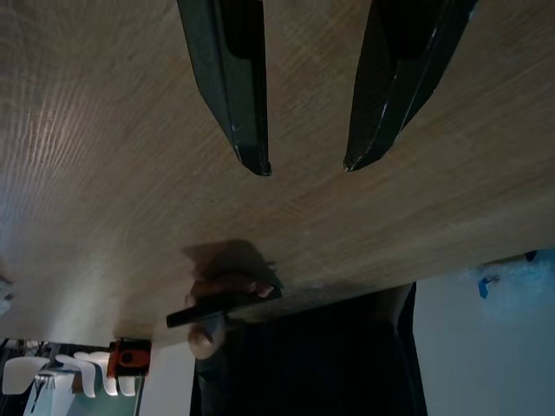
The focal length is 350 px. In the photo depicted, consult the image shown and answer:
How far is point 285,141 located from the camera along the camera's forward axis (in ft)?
0.664

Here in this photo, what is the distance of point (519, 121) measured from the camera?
0.190 meters

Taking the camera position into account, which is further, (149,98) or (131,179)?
(131,179)

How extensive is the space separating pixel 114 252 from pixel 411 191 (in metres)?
0.286

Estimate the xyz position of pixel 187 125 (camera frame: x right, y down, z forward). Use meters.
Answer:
(-0.050, -0.046, 0.189)

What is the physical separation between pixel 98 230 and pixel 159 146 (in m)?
0.142

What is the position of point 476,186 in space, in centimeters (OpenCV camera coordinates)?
(14.4, -1.6, 24.7)

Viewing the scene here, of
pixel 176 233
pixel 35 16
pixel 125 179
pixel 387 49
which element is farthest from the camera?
pixel 176 233

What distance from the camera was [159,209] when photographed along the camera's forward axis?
269 mm

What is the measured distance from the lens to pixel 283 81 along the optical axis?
0.165 m

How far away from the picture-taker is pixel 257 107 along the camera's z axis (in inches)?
2.87

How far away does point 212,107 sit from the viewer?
0.251ft

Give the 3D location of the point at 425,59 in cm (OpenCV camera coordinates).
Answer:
(2.7, -2.8, 6.4)

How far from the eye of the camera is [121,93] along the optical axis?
0.170 metres

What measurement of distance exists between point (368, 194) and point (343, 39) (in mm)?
130

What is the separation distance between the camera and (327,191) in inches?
9.90

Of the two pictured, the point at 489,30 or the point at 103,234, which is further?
the point at 103,234

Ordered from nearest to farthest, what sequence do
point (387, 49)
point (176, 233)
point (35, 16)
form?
point (387, 49) → point (35, 16) → point (176, 233)

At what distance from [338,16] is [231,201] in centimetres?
15.4

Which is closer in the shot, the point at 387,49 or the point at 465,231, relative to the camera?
the point at 387,49

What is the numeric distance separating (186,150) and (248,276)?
19.7 centimetres

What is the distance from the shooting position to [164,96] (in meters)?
0.172
